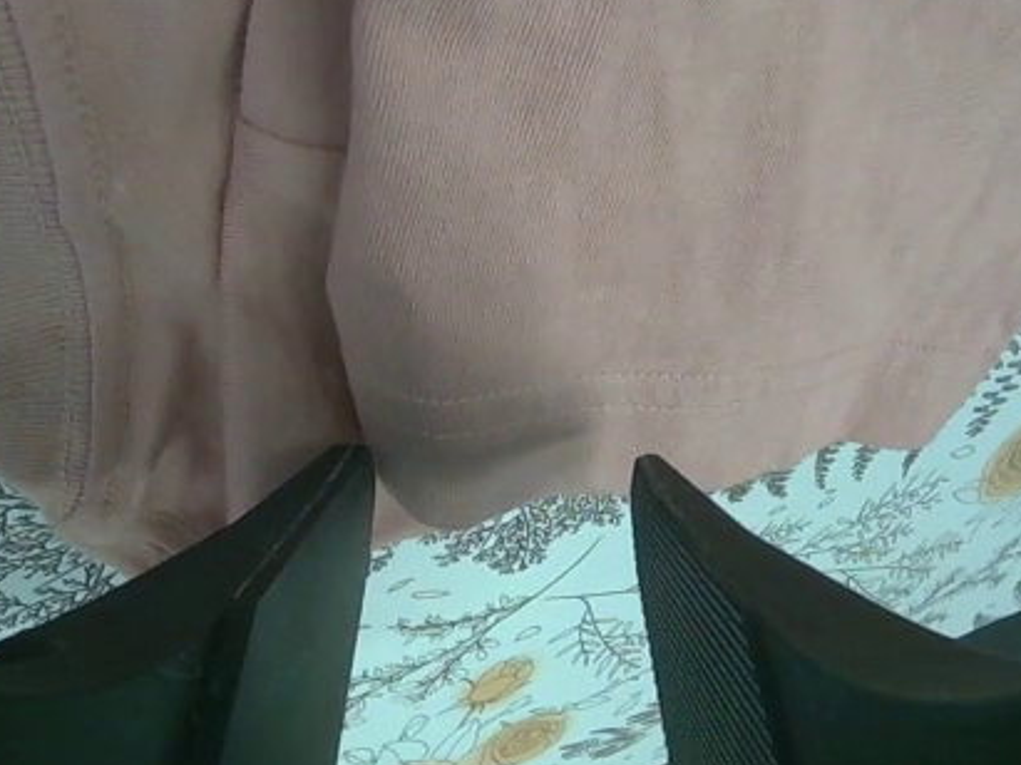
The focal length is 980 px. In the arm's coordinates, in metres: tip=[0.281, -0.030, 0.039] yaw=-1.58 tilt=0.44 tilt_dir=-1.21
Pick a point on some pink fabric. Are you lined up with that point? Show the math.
Pink fabric: at (525, 120)
Spot straight below the gripper: (488, 461)
Error right in the image ≈ 0.006 m
Error up in the image ≈ 0.056 m
Image right, in the arm's axes = (cos(yaw), sin(yaw)) = (cos(-1.58), sin(-1.58)) = (-0.009, -1.000)
Image up, in the arm's axes = (-sin(yaw), cos(yaw)) = (1.000, -0.009)
Move = error right × image right + error up × image up = 0.006 × (-0.009, -1.000) + 0.056 × (1.000, -0.009) = (0.056, -0.007) m
Target = tip + move = (0.281, -0.030) + (0.056, -0.007) = (0.337, -0.037) m
Distance to move = √(0.056² + (-0.007)²) = 0.056 m
Lined up (within 0.02 m)? 0.056 ≥ 0.02, so no
